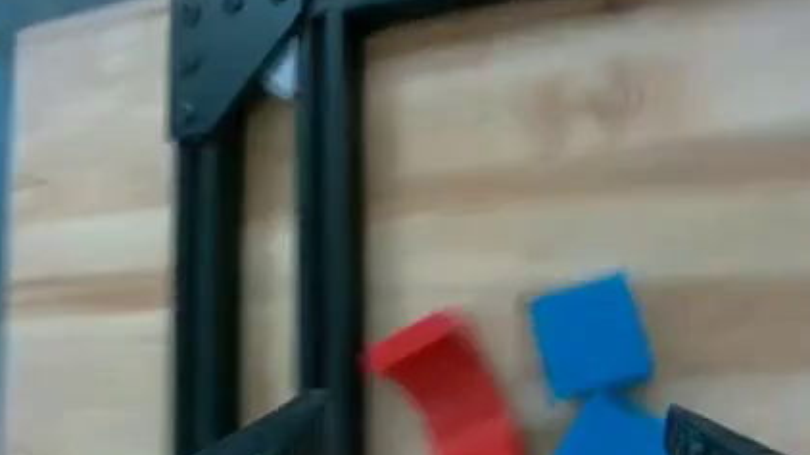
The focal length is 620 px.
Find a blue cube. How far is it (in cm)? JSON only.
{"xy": [590, 333], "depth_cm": 18.7}
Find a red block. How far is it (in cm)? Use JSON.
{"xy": [442, 390], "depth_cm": 20.7}
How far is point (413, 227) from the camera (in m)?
0.231
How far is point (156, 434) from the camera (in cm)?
26.1
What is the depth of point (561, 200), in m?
0.214
